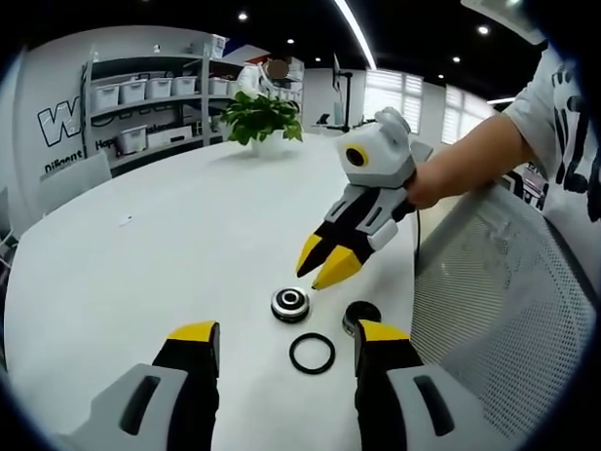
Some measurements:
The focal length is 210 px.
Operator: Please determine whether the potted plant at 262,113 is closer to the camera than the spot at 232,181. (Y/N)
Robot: N
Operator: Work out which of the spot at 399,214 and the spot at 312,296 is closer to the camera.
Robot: That's the spot at 399,214.
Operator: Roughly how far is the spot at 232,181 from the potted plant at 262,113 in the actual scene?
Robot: It's about 354 mm.
